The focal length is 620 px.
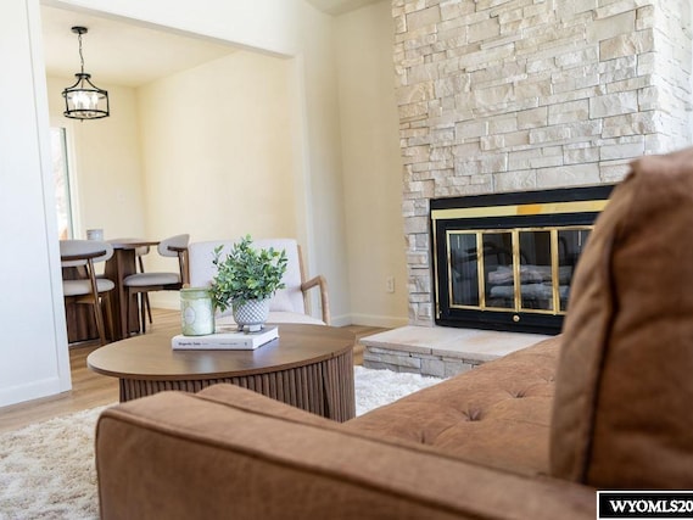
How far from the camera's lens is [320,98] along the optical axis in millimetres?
4928

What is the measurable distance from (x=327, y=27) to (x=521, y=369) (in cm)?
413

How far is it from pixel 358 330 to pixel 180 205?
9.95 ft

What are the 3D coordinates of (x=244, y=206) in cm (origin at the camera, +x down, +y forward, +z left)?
(-52, 603, 100)

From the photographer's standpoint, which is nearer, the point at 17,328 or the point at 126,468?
the point at 126,468

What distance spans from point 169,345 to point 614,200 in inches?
71.6

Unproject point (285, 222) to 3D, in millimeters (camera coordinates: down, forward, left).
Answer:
(-343, 5616, 553)

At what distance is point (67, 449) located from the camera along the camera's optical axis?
2.41 m

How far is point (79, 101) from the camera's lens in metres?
5.02

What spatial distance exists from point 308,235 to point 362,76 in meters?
1.33

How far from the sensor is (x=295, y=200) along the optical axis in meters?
4.94

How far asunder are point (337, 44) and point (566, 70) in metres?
2.29

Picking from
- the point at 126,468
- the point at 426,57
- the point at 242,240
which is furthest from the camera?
the point at 426,57

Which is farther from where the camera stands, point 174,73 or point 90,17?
point 174,73

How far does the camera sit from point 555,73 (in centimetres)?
330

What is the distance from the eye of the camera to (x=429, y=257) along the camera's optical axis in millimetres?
3925

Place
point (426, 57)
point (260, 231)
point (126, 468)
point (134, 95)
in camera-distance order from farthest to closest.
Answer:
point (134, 95) > point (260, 231) > point (426, 57) > point (126, 468)

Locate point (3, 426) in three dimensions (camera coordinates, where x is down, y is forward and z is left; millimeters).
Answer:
(761, 2810, 1566)

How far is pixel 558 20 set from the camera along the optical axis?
129 inches

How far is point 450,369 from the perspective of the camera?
3.25m

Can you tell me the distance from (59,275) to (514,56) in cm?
279

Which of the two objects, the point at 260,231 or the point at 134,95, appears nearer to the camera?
the point at 260,231

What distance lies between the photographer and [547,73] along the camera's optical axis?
333cm
